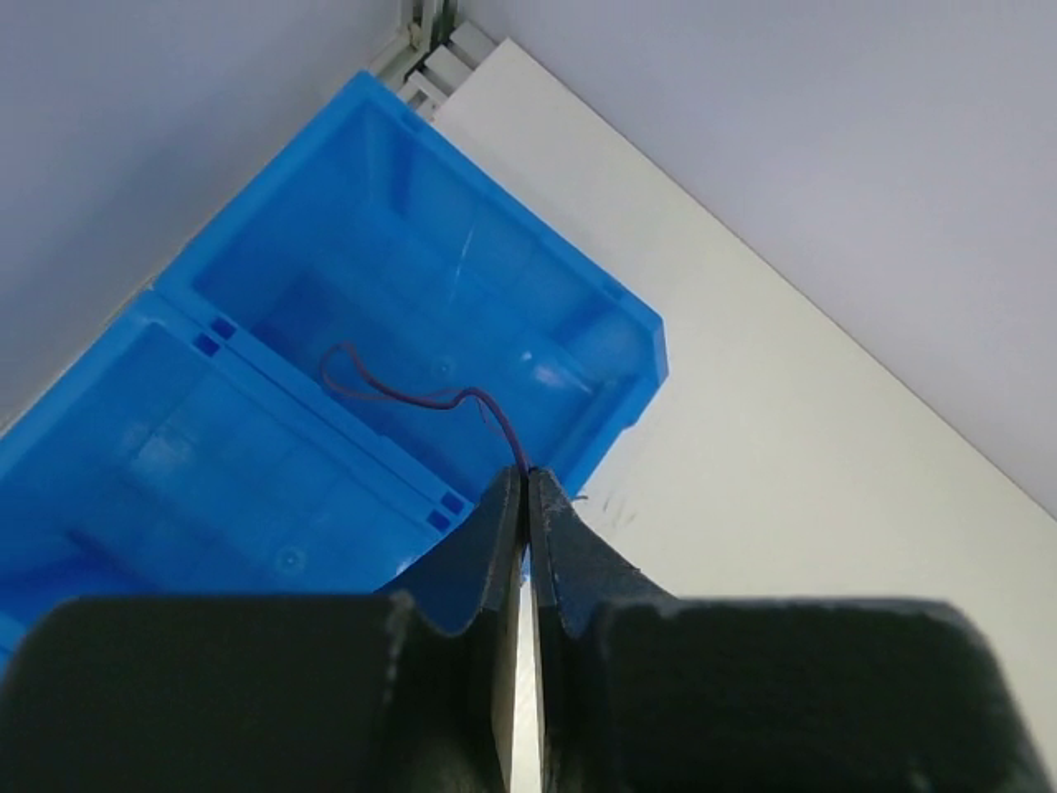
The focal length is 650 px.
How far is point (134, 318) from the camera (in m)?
0.288
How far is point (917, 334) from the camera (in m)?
0.464
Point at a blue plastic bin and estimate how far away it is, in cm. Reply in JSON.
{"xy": [372, 240], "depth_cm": 43.0}
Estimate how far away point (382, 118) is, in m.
0.333
